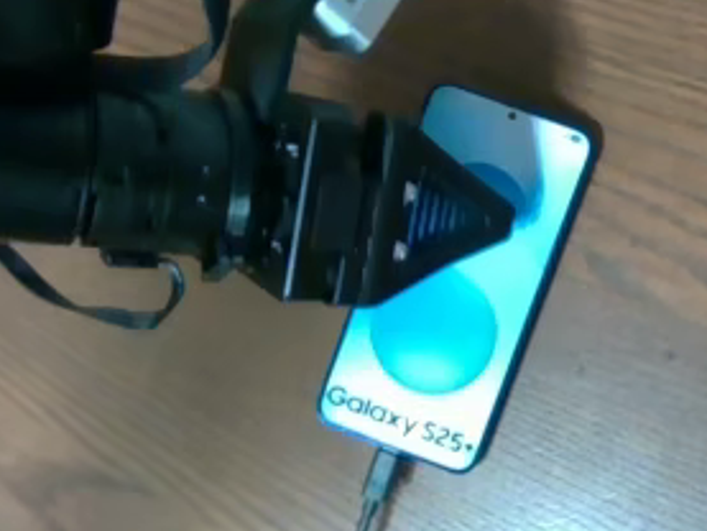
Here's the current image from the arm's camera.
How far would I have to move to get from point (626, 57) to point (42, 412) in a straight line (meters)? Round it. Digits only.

0.37

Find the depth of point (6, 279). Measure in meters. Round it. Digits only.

0.52

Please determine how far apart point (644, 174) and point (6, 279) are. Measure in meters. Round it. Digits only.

0.37

